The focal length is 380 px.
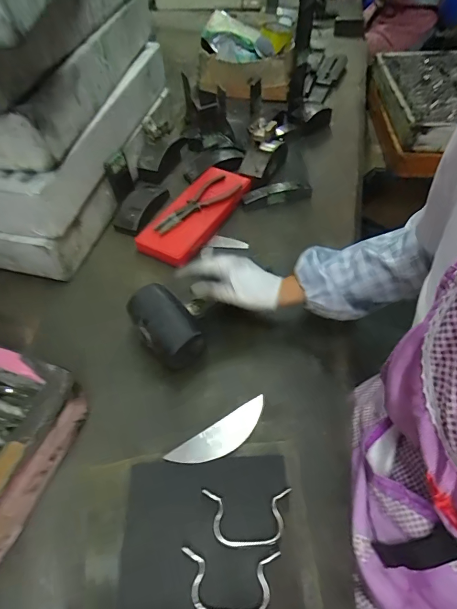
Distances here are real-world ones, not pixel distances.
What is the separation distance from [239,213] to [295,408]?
401mm

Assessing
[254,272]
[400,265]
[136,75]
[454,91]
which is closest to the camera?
[400,265]

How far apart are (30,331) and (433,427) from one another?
54.4 centimetres

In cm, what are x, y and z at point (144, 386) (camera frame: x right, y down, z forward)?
(-11.6, 11.2, 51.4)

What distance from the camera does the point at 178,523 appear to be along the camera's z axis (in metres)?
0.402

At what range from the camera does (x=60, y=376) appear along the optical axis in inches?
16.83

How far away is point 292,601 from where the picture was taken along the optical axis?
36.6cm

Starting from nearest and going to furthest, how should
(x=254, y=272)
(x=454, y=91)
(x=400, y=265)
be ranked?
(x=400, y=265), (x=254, y=272), (x=454, y=91)

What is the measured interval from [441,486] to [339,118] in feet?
2.992

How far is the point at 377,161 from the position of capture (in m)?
1.353

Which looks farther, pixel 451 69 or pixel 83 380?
pixel 451 69

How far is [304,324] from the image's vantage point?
0.587m

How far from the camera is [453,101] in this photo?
4.048ft

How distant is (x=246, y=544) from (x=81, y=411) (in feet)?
0.814

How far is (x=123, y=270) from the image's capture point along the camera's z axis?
643 mm

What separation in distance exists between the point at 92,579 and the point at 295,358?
0.350 metres

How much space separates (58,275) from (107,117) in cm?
29.2

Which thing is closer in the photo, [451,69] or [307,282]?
[307,282]

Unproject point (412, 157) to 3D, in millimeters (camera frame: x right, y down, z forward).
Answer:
(566, -454, 1157)

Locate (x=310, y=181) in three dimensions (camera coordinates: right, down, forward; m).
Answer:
(0.196, -0.294, 0.895)

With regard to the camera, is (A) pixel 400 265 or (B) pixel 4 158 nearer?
(A) pixel 400 265

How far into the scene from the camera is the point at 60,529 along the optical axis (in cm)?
40.9

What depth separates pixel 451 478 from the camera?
261 mm
